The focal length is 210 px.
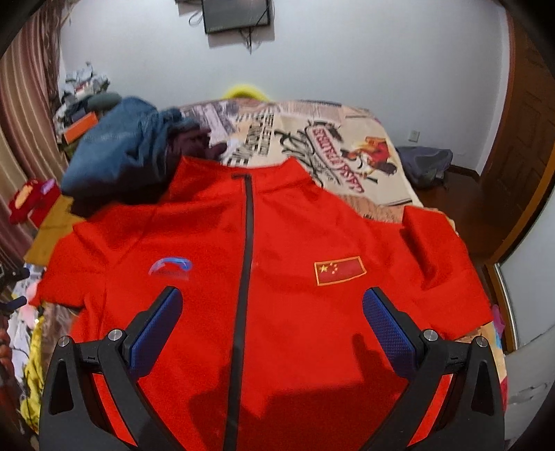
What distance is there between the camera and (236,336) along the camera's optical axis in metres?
0.19

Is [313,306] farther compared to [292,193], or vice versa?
[292,193]

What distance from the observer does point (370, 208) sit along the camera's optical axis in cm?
35.2

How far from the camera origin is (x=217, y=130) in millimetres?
579

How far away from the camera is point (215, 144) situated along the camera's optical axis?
40.2 cm

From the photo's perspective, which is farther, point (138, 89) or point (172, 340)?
point (138, 89)

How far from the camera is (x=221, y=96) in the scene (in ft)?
3.99

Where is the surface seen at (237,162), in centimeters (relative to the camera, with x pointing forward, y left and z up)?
(39.0, 6.2, 12.6)

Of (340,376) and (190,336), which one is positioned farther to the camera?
(190,336)

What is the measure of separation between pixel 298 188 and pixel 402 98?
136.3 centimetres

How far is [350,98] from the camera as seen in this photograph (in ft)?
3.72

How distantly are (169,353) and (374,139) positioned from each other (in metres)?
0.69

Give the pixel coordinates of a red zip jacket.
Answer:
[277, 295]

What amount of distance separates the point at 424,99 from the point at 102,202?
1761 millimetres

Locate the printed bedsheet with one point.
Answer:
[340,156]

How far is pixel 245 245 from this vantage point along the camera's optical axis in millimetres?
286

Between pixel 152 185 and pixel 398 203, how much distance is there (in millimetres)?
483

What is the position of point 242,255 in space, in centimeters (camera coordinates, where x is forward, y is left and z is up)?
(27.3, 3.5, -3.4)

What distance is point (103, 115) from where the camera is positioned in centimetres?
101.7
